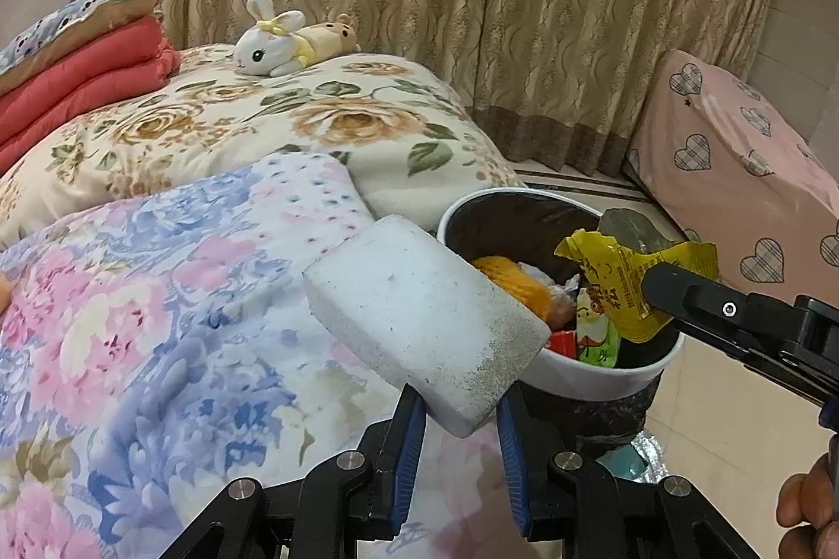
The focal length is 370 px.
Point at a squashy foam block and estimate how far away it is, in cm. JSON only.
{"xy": [424, 316], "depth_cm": 11.5}
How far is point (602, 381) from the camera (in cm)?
18.9
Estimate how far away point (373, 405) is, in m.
0.19
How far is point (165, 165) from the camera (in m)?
0.35
